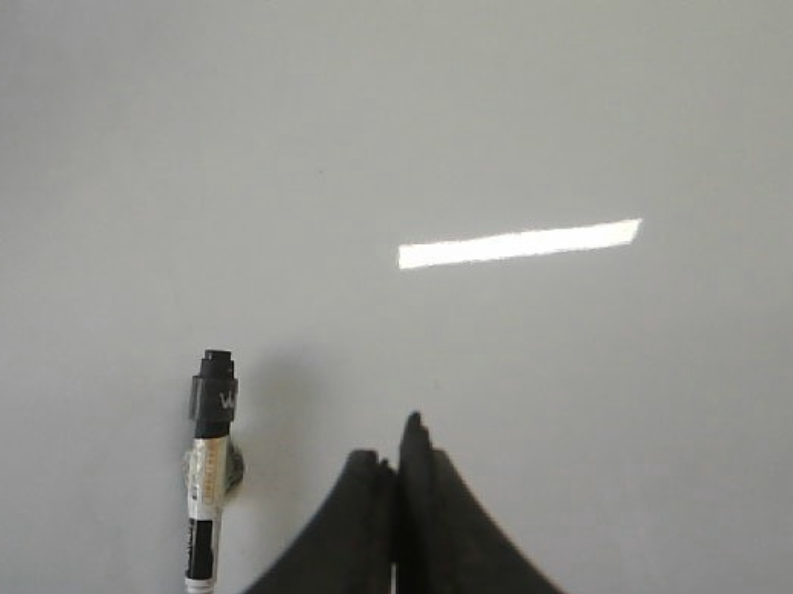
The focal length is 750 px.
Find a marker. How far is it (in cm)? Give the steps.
Position in the image: (210, 466)
Edges: (214, 350), (214, 584)
Apparent size = 584 − 350 = 234 px
Actual size ≈ 11.4 cm
Distance = focal length × actual size / apparent size = 750 × 11.4 / 234 = 36.5 cm
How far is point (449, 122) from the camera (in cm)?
38.8
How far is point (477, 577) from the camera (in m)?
0.08
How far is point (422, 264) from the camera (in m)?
0.39
